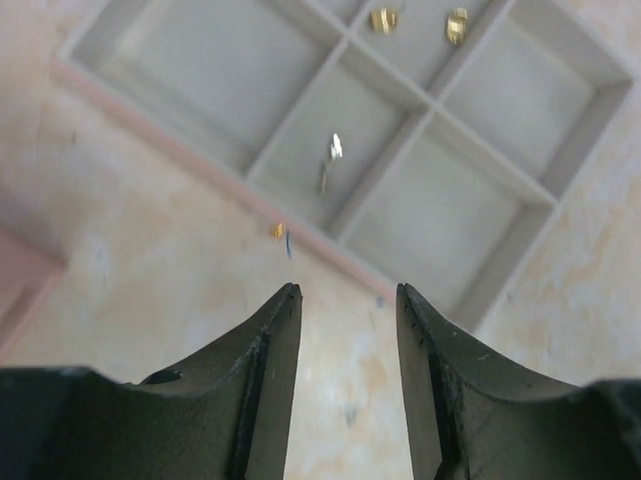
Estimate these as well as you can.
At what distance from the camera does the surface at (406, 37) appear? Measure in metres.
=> About 0.218 metres.
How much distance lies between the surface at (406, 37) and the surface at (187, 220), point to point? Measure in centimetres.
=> Around 14.3 centimetres, point to point.
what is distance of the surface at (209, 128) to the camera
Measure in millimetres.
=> I'd estimate 208 millimetres.
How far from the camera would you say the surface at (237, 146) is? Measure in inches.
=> The surface at (237, 146) sits about 8.3 inches away.
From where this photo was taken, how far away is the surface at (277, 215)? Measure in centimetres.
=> Approximately 18.9 centimetres.
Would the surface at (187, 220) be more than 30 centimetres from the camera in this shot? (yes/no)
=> No
